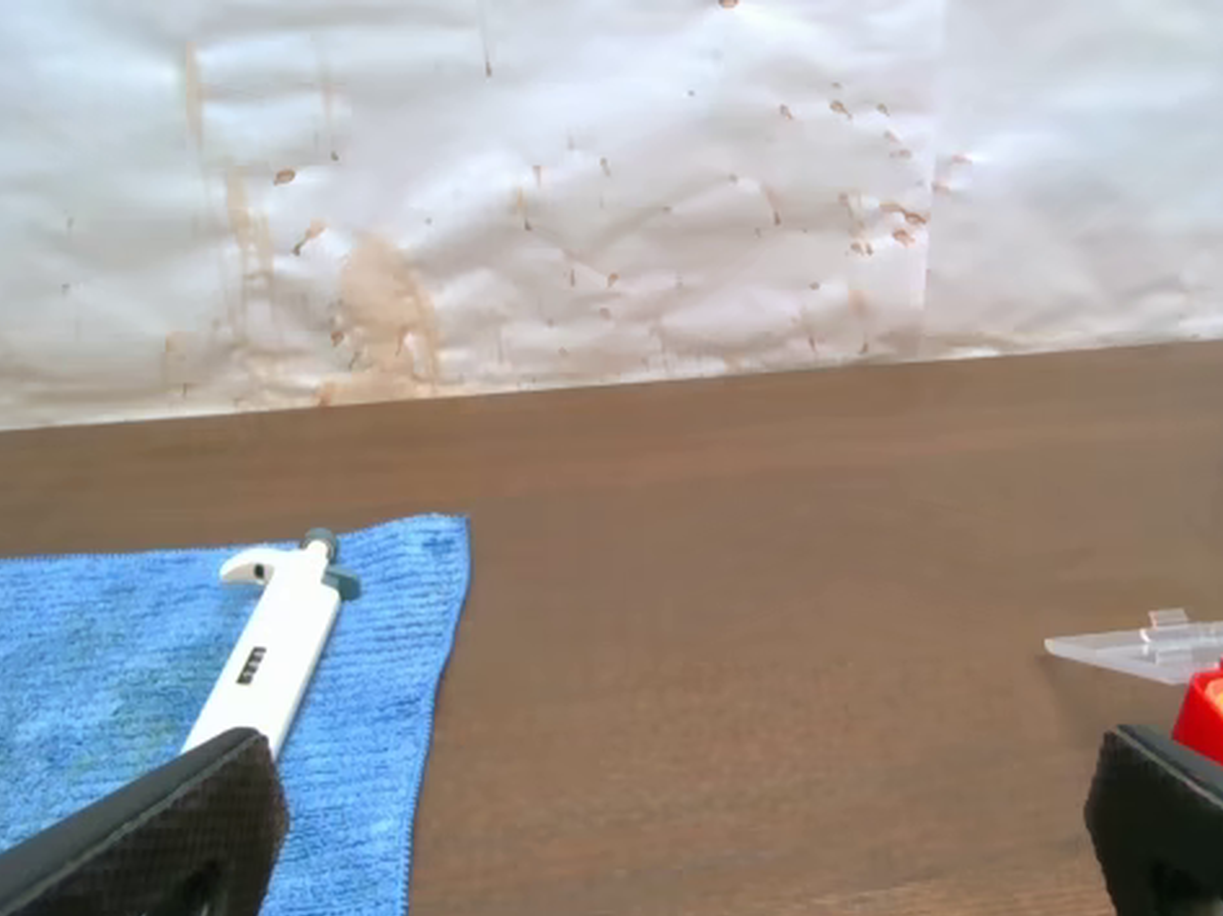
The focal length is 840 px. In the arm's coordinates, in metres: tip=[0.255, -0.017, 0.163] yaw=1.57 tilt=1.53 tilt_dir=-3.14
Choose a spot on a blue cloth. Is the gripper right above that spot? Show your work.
Blue cloth: pixel (37, 661)
Where the gripper would land: below the picture
Error right in the picture ~ -0.298 m
Error up in the picture ~ 0.197 m
Picture right, in the arm's axes = (cos(yaw), sin(yaw)) = (cos(1.57), sin(1.57)) = (0.001, 1.000)
Picture up, in the arm's axes = (-sin(yaw), cos(yaw)) = (-1.000, 0.001)
Move = error right * picture right + error up * picture up = -0.298 * (0.001, 1.000) + 0.197 * (-1.000, 0.001) = (-0.197, -0.298) m
Goal = tip + move = (0.255, -0.017) + (-0.197, -0.298) = (0.058, -0.315) m
Distance to move = sqrt((-0.197)**2 + (-0.298)**2) = 0.357 m
Lined up (within 0.02 m)? 0.357 >= 0.02, so no
